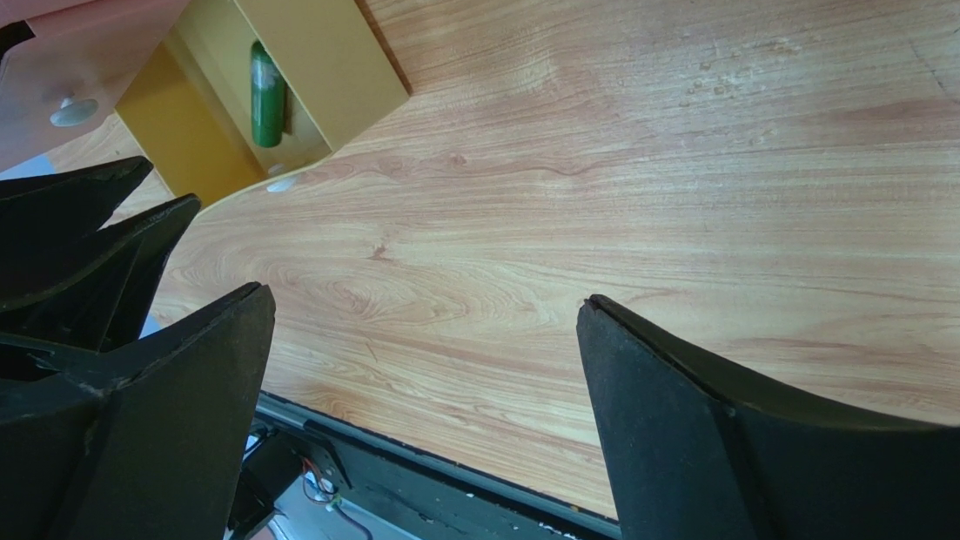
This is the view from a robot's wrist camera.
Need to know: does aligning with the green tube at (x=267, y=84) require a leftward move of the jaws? Yes
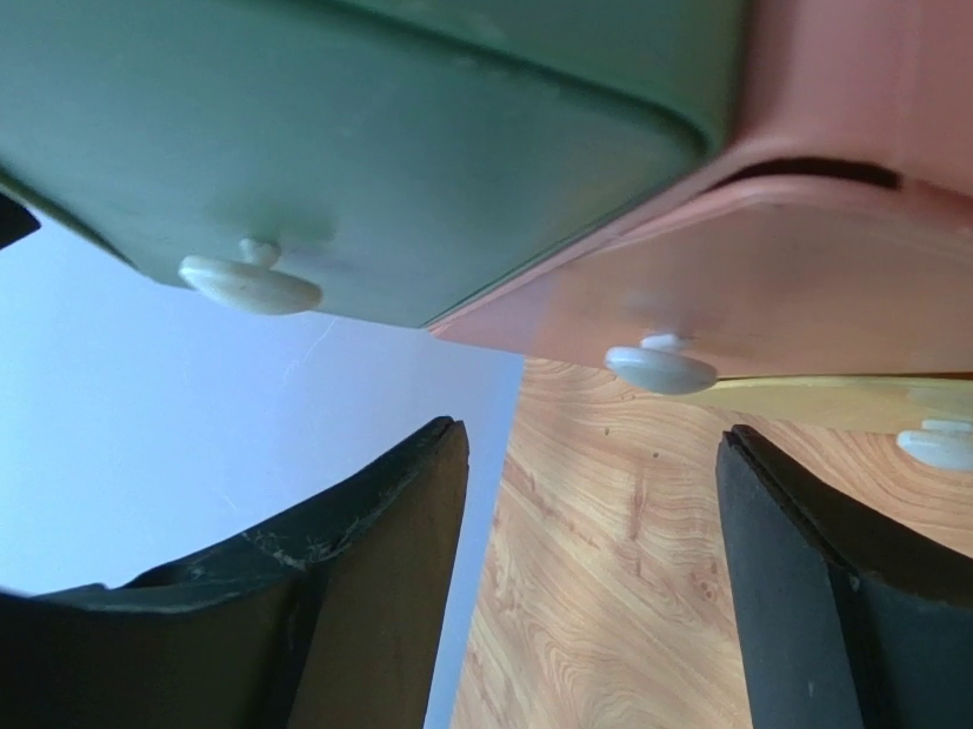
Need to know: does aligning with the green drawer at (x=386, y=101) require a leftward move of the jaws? Yes
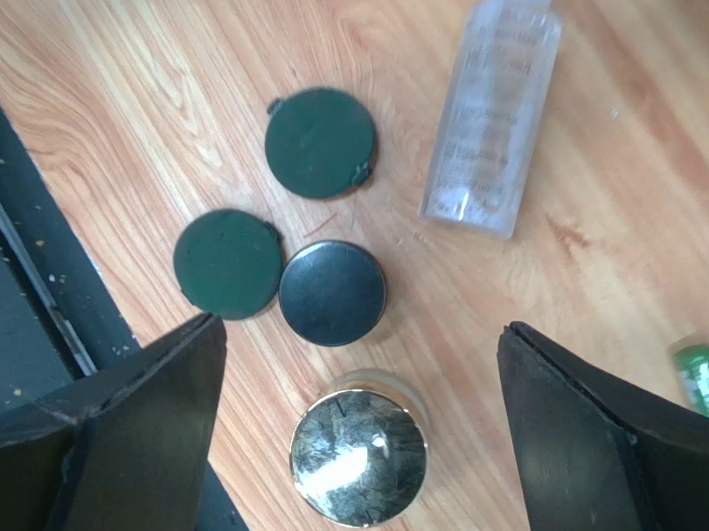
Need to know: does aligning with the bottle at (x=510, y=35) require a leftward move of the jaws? No
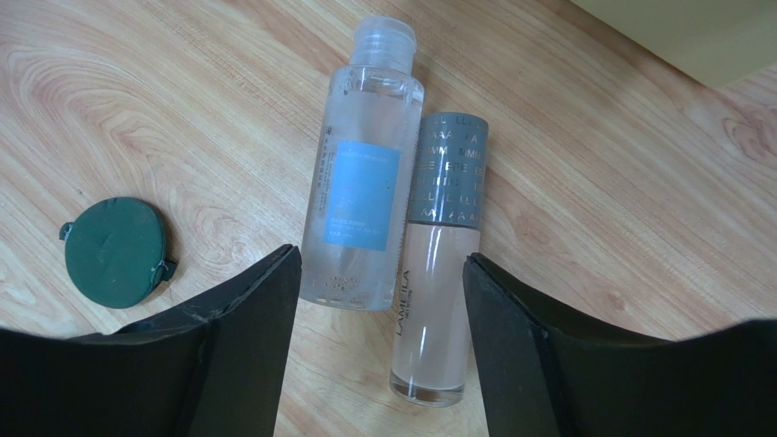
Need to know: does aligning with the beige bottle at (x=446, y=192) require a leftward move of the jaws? No
